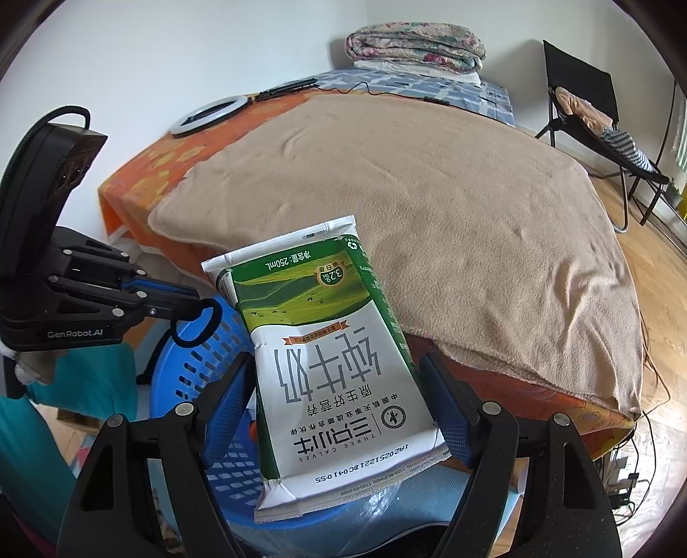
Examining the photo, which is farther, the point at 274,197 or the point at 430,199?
the point at 274,197

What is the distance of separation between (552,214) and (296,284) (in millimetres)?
330

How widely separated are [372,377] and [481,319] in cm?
12.3

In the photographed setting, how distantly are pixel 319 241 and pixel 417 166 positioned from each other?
23.0cm

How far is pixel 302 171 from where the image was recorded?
0.303 meters

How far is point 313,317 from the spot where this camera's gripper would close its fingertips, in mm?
28

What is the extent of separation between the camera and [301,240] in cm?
14.0

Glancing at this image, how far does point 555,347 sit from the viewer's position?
15.7 centimetres

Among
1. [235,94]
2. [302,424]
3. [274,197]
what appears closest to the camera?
[302,424]

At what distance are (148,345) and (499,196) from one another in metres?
0.725

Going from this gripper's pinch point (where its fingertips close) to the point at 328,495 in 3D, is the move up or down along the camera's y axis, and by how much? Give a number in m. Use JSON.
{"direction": "down", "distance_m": 0.043}

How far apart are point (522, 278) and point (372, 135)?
0.995 feet

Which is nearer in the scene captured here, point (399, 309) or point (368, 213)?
point (399, 309)

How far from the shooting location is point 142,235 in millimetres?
479

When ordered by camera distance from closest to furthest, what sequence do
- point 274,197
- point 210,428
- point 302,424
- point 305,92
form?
point 210,428 → point 302,424 → point 274,197 → point 305,92

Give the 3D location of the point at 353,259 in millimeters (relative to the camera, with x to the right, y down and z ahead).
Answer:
(8, -13, 133)

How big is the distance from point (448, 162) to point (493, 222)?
124 millimetres

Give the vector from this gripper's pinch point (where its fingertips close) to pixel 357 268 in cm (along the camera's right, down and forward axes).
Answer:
(0.8, -4.5, 0.0)

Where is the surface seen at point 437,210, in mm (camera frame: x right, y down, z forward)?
(99, -75, 243)

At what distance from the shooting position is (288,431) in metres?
0.086

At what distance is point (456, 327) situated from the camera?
0.177 m

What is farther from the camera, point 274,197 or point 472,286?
point 274,197

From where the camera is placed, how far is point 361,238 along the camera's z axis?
231 millimetres

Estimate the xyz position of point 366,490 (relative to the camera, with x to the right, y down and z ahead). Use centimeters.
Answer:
(1.1, 8.0, 8.0)

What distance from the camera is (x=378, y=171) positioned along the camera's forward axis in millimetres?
292

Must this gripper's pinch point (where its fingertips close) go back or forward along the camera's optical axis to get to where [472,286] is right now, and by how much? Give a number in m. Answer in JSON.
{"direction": "forward", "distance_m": 0.065}

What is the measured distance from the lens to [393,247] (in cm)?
22.2
